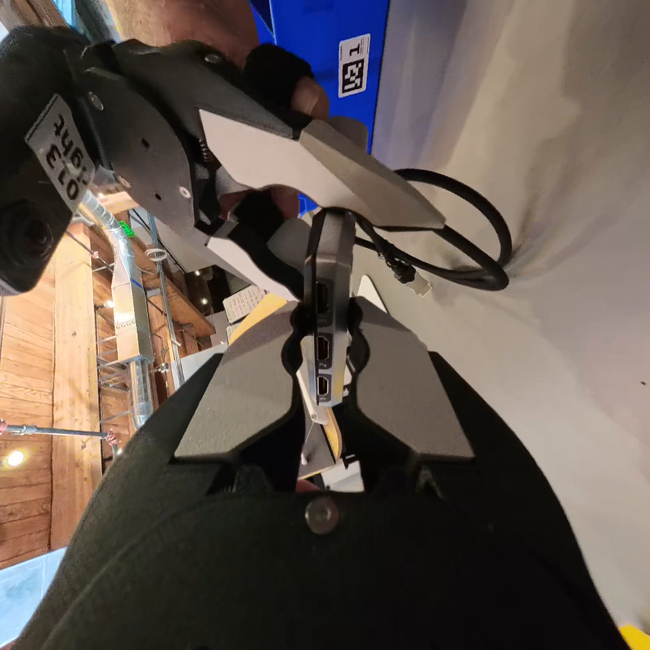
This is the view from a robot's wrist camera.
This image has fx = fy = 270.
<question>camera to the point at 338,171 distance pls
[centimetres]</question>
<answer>10.1 centimetres</answer>
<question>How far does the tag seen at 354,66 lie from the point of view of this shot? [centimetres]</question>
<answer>25.0 centimetres</answer>
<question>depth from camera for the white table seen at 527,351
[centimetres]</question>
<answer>21.6 centimetres</answer>
